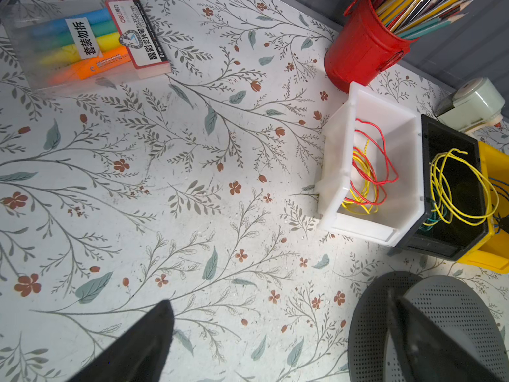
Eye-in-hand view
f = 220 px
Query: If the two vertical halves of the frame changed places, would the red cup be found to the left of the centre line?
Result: yes
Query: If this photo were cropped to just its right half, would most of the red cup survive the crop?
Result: yes
